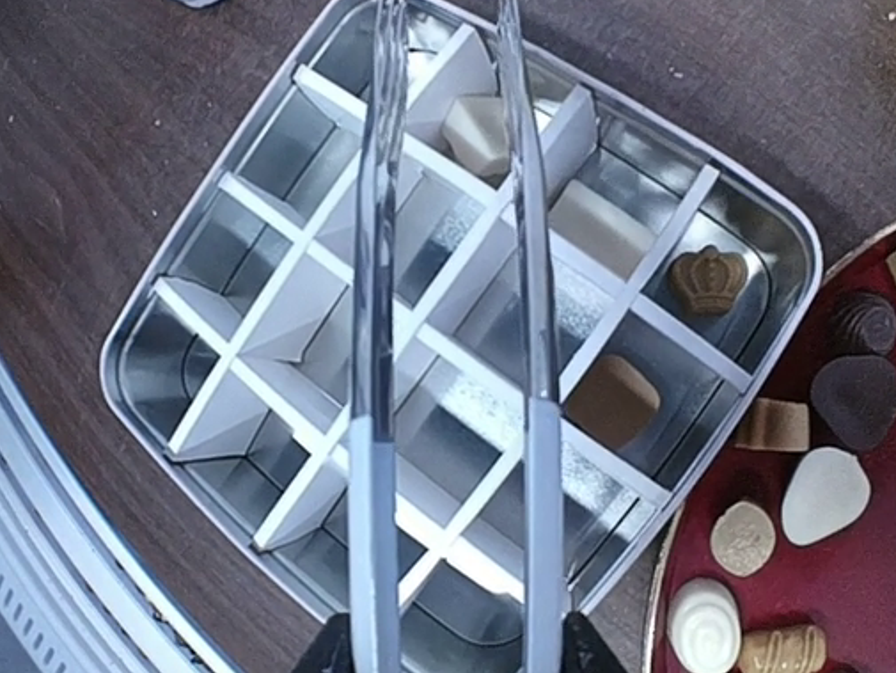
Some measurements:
Can you tell me whether moving the gripper 1.1 inches forward would bring its fingertips beyond the red plate near [852, 583]? Return a boolean. False
moving the red plate near [852, 583] right: does that increase its distance from the gripper? Return a boolean. True
